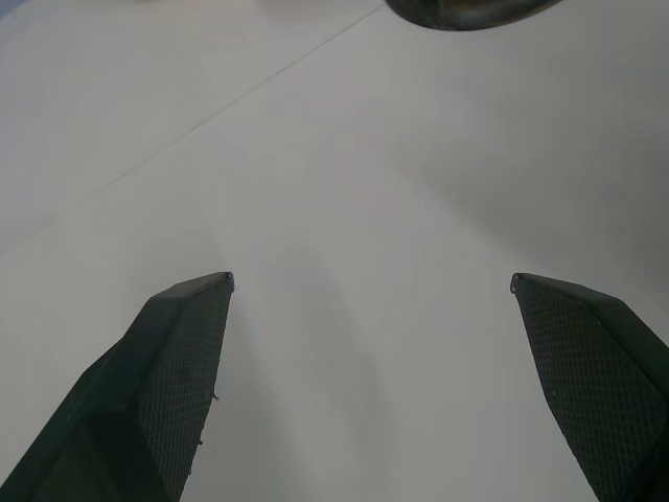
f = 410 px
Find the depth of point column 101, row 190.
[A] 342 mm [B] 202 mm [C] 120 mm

A

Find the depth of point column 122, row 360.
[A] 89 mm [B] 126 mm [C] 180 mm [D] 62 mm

D

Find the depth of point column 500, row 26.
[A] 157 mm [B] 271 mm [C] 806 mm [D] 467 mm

B

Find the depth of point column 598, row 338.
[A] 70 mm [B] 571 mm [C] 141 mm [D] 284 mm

A

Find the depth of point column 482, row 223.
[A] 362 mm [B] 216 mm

B

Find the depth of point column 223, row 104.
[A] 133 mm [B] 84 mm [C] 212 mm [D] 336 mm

D

